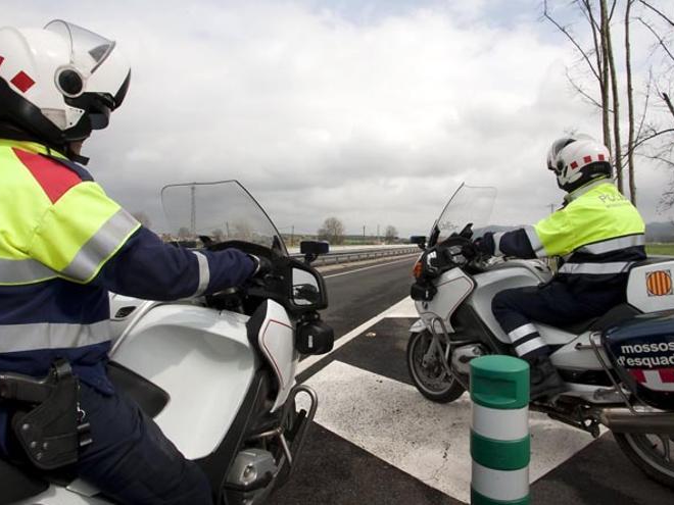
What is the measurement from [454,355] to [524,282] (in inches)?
30.9

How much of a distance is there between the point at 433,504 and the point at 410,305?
7.30 metres

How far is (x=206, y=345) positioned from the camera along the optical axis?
228 cm

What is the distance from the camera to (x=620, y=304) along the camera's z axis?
2954 millimetres

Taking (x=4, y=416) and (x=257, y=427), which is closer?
(x=4, y=416)

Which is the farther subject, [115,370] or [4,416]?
[115,370]

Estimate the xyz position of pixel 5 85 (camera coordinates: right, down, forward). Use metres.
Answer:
(-1.10, -0.56, 1.61)

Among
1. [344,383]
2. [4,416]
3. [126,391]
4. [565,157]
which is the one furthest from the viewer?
[344,383]

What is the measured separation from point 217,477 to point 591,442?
2734 mm

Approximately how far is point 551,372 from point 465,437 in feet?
2.87

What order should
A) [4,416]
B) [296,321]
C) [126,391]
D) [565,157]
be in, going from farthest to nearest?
1. [565,157]
2. [296,321]
3. [126,391]
4. [4,416]

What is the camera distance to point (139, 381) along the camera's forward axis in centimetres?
216

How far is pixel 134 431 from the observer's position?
1.64 m

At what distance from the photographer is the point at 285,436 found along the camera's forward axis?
2.61 m

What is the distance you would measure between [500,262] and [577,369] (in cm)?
121

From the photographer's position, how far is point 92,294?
162 cm

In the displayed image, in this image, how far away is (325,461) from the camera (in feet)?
10.5

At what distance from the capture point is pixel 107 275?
160cm

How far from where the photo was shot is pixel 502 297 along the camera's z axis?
3534 mm

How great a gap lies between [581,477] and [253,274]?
2389 millimetres

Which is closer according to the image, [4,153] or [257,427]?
[4,153]

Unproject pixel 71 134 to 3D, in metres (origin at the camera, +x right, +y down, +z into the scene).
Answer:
(-0.95, -0.43, 1.75)

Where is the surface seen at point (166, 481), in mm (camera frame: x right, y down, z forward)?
(-599, 807, 1709)
